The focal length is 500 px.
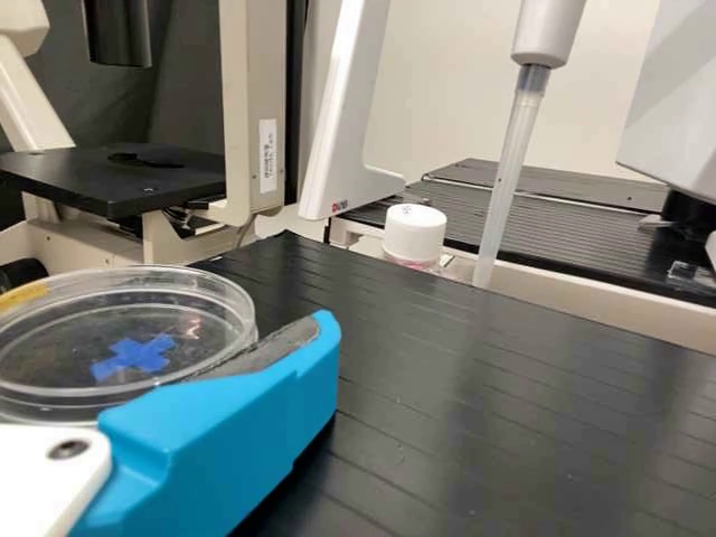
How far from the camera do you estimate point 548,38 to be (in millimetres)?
293

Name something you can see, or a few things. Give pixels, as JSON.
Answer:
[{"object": "petri dish", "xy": [113, 319]}]

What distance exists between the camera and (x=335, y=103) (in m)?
0.38
